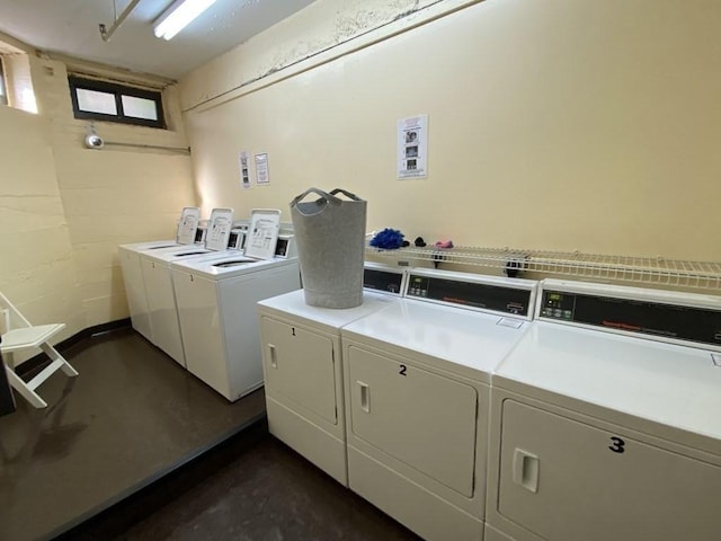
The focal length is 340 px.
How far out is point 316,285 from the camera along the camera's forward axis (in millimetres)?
1659

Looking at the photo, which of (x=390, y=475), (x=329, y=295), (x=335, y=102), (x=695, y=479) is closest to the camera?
(x=695, y=479)

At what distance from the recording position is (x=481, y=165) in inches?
69.0

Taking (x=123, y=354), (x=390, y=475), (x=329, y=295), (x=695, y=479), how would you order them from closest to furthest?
(x=695, y=479) < (x=390, y=475) < (x=329, y=295) < (x=123, y=354)

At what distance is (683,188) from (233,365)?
2.37 m

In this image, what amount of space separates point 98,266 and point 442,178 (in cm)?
345

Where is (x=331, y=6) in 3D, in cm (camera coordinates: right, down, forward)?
(-19, -170, 219)

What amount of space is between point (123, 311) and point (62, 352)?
2.21ft

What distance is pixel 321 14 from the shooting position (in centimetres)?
225

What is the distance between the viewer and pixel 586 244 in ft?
4.98

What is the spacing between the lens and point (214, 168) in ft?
11.8

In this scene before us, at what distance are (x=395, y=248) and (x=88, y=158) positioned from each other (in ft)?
10.6

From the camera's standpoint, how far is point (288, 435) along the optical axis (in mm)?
1824

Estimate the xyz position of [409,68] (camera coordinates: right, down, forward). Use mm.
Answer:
(277, -1143, 1919)

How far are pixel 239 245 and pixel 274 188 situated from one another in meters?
0.57

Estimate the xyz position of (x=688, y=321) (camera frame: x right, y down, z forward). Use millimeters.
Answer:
(1087, 170, 1124)

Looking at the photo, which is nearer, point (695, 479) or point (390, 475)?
point (695, 479)

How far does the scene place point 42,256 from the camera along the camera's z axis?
9.41 feet

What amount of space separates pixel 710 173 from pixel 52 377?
4.05m

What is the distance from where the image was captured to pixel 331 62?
229 centimetres

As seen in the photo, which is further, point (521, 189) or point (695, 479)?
point (521, 189)

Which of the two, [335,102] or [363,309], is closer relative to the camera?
[363,309]

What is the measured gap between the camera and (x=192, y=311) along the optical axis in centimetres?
231
